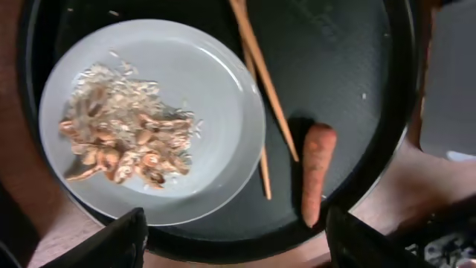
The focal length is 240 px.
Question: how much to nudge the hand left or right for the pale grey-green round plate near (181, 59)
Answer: Left 5.0 centimetres

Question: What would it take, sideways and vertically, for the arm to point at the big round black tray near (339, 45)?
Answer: Right 10.2 centimetres / up 4.7 centimetres

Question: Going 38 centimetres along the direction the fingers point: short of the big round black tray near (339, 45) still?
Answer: No

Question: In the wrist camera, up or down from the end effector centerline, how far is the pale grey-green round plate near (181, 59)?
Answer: Up 3.9 centimetres

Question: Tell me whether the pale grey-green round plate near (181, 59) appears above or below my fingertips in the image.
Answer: Above

